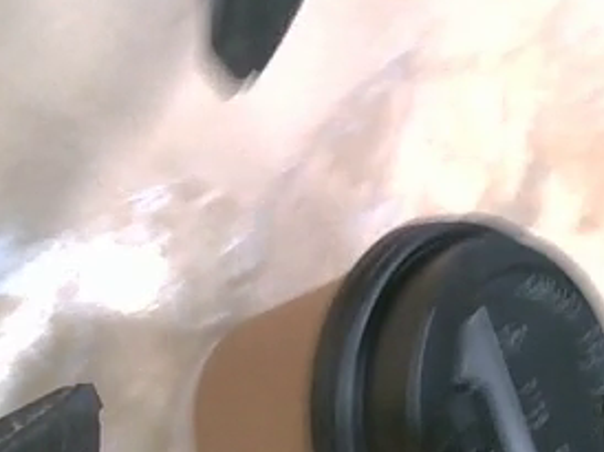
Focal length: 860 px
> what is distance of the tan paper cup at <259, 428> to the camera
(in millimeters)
197mm
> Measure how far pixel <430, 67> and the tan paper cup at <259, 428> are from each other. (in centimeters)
18.4cm
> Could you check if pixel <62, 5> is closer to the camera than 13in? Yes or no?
Yes
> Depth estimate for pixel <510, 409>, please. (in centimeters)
17.6cm
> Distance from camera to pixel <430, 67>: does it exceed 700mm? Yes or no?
No
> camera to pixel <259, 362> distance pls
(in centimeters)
20.4cm
